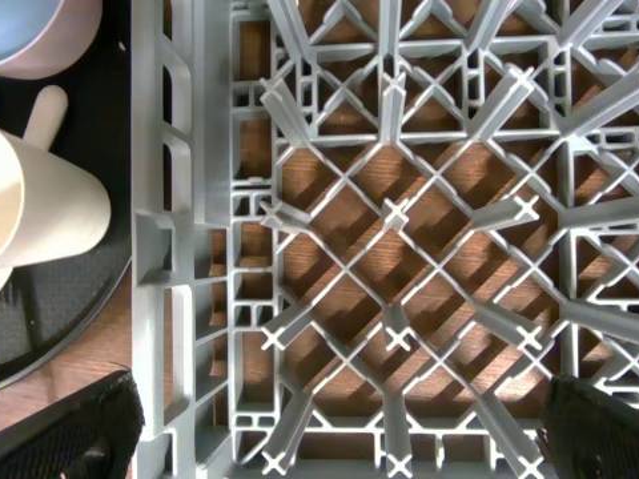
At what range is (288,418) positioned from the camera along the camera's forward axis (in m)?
0.217

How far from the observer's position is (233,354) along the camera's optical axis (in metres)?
0.265

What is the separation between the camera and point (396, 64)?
0.253 metres

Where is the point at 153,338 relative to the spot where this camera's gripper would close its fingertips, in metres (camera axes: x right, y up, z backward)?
(-0.075, -0.007, -0.092)

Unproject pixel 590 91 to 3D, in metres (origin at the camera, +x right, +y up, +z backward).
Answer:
(0.164, 0.090, -0.251)

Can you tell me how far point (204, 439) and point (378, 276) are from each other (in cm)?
13.8

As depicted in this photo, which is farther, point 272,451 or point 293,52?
point 293,52

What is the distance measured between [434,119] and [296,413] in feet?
0.613

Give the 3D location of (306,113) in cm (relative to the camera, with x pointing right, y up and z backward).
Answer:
(-0.7, 7.6, -26.3)

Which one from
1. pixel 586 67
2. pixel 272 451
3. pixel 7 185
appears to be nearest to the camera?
pixel 272 451

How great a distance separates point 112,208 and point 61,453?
25.0 cm

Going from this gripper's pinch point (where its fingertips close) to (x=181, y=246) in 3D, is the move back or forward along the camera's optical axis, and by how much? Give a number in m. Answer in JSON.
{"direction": "forward", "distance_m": 0.115}

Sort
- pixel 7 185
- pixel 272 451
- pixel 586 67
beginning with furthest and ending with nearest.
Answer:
pixel 7 185, pixel 586 67, pixel 272 451

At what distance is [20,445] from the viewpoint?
64 mm

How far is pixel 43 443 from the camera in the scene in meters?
0.068

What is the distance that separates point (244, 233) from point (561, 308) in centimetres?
19.6

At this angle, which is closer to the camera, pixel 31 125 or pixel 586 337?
pixel 586 337

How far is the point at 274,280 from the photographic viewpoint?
0.263m

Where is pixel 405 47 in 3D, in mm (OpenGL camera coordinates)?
(52, 115, -255)

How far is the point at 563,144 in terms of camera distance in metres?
0.244

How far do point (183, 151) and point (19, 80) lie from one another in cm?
18.1

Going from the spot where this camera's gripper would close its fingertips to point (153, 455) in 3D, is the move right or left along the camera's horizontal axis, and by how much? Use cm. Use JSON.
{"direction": "left", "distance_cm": 7.6}

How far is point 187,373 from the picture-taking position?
0.218 meters

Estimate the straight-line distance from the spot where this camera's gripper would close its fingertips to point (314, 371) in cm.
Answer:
18.8

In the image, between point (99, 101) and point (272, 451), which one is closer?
point (272, 451)

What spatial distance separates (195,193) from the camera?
8.80 inches

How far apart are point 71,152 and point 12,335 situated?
0.435 ft
